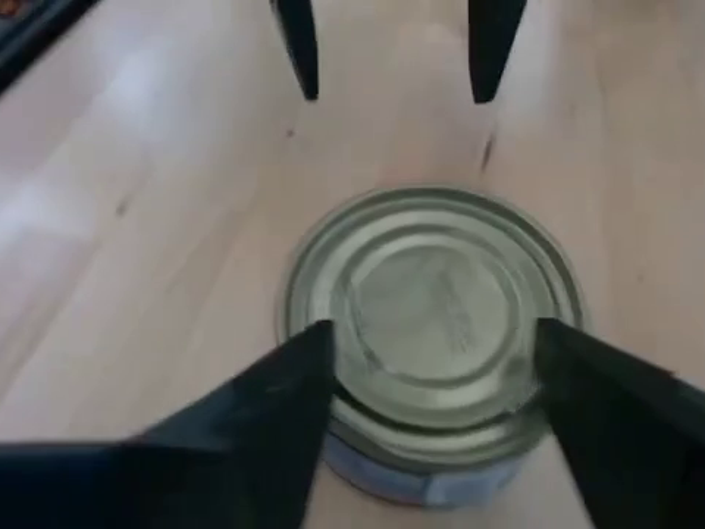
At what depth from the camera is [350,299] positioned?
0.120m

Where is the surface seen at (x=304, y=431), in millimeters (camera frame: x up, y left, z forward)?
(-26, 7, 76)

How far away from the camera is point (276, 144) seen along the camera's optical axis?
0.216 meters

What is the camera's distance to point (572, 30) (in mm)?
255

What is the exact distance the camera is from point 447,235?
12.8 centimetres

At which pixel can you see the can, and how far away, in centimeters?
[429,318], 11.4 centimeters

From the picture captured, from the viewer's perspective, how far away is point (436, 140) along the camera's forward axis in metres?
0.212

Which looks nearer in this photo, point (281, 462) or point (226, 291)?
point (281, 462)

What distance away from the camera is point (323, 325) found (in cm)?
10.0

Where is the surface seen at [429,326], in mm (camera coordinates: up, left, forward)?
(-15, -19, 113)

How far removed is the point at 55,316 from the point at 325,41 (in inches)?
7.24

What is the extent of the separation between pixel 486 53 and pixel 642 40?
0.493 ft

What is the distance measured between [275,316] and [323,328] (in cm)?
7.4

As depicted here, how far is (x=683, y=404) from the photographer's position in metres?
0.062

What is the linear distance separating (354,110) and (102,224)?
0.385 ft

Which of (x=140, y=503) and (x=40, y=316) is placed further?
(x=40, y=316)

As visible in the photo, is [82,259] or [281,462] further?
[82,259]

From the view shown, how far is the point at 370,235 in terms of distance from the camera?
0.130m
